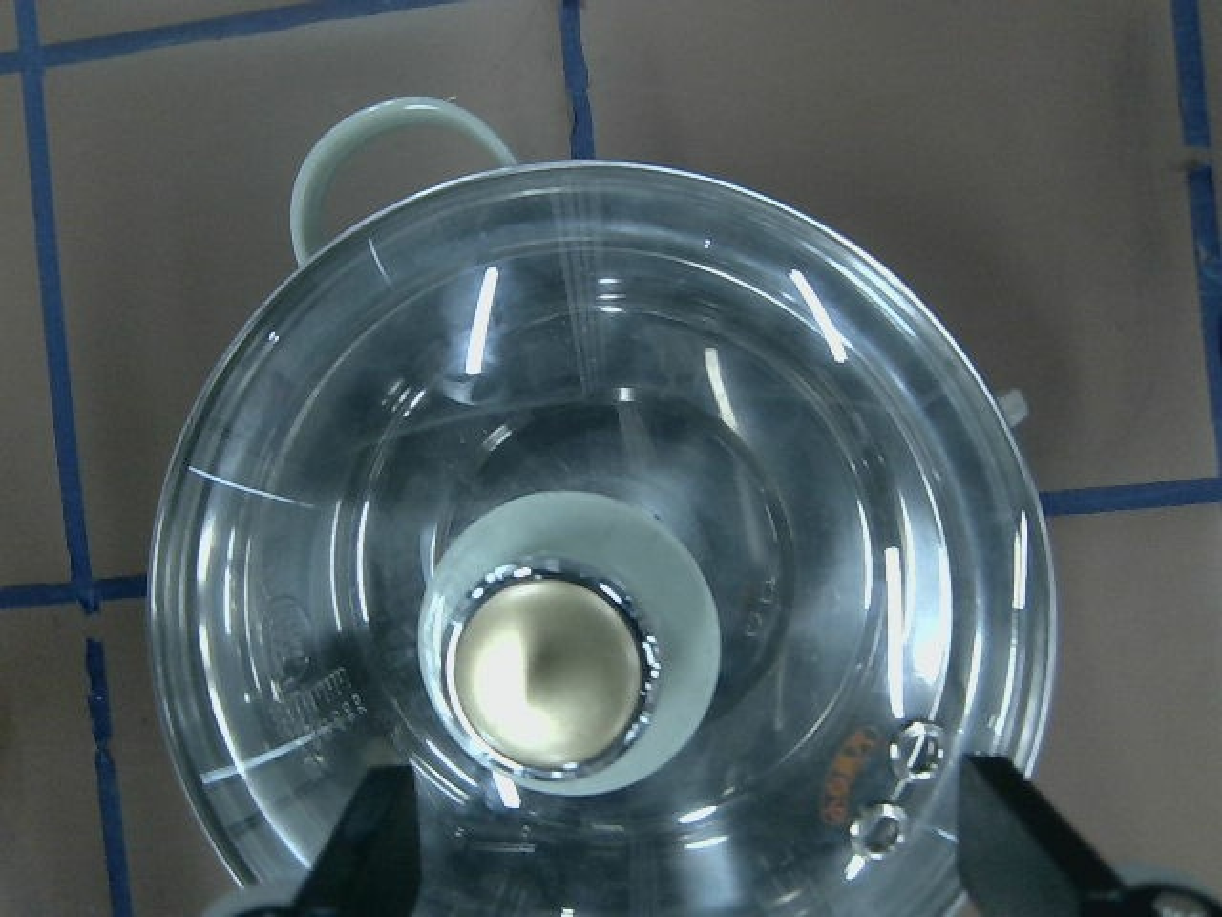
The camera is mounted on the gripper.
Find the depth of the knob. Answer: approx. 175 mm
Would the knob make it through a 20 mm-wide passage? Answer: no
